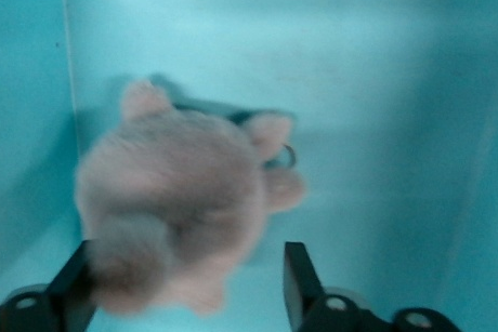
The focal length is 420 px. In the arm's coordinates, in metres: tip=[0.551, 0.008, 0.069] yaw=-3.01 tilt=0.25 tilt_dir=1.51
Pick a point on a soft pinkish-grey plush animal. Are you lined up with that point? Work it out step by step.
Soft pinkish-grey plush animal: pixel (178, 209)
Spot straight below the gripper: (192, 274)
Gap right in the picture ≈ -0.006 m
Gap up in the picture ≈ 0.024 m
Picture right, in the arm's axes = (cos(yaw), sin(yaw)) = (cos(-3.01), sin(-3.01)) = (-0.991, -0.131)
Picture up, in the arm's axes = (-sin(yaw), cos(yaw)) = (0.131, -0.991)
Move = gap right * picture right + gap up * picture up = -0.006 * (-0.991, -0.131) + 0.024 * (0.131, -0.991) = (0.009, -0.023) m
New position = tip + move = (0.551, 0.008) + (0.009, -0.023) = (0.560, -0.015) m
Distance to move = sqrt(0.009^2 + (-0.023)^2) = 0.025 m
Lined up (within 0.02 m)? 0.025 >= 0.02, so no
